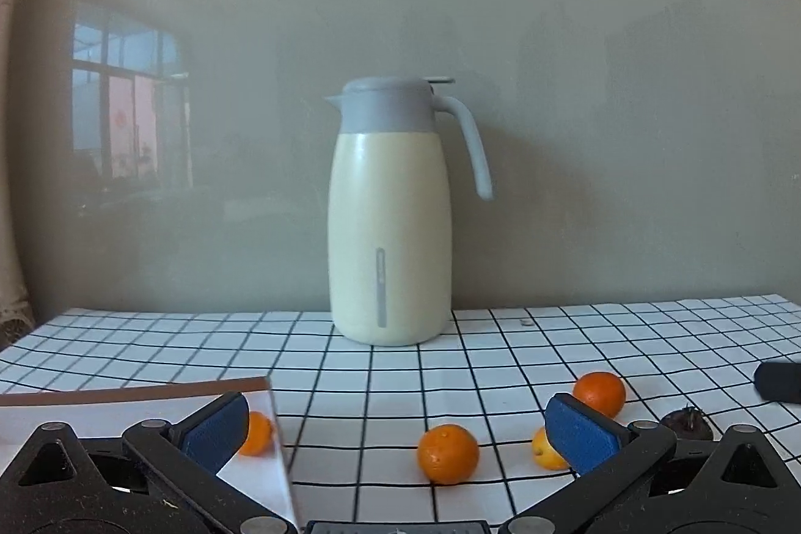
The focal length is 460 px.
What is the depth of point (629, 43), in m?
0.504
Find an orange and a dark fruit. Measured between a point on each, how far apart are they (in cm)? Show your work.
Orange: pixel (447, 453), depth: about 26.7 cm
Dark fruit: pixel (688, 423), depth: about 26.8 cm
Offset in the image plane: about 17.7 cm
Depth offset = 26.8 - 26.7 = 0.1 cm
Straight-line distance = sqrt(offset in the image plane^2 + depth offset^2) = sqrt(17.7^2 + 0.1^2) = 17.7 cm
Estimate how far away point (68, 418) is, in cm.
27.1
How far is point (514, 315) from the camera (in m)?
0.560
